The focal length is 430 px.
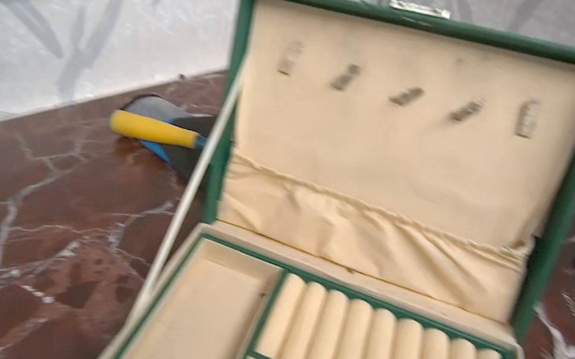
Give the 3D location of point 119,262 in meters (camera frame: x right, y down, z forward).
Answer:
(-0.140, 0.064, 0.353)

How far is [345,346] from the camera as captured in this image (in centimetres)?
26.2

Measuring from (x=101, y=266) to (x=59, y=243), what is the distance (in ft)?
0.151

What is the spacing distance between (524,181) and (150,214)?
307 mm

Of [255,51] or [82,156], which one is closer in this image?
[255,51]

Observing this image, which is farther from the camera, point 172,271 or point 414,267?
point 414,267

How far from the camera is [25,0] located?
470 millimetres

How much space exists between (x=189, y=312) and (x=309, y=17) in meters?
0.202

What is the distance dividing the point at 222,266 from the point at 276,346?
0.247ft

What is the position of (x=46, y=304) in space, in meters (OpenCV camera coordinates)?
(-0.181, 0.087, 0.315)

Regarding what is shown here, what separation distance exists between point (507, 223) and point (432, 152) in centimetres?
6.5

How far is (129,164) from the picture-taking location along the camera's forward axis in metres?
0.447

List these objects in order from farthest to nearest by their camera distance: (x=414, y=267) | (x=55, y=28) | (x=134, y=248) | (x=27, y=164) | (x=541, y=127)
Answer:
(x=55, y=28) > (x=27, y=164) > (x=134, y=248) > (x=414, y=267) > (x=541, y=127)

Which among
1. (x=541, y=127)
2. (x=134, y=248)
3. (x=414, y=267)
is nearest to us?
(x=541, y=127)

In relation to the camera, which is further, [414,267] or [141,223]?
[141,223]

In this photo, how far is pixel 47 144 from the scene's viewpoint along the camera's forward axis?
17.89 inches

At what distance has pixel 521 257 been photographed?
0.929ft

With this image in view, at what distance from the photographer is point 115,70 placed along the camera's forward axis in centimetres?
57.8

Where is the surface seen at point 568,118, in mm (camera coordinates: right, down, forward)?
(170, -35, 264)

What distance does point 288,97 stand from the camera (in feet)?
1.001

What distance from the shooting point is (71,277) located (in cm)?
33.5

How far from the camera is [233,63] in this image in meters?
0.297

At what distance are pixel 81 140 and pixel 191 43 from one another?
0.794ft
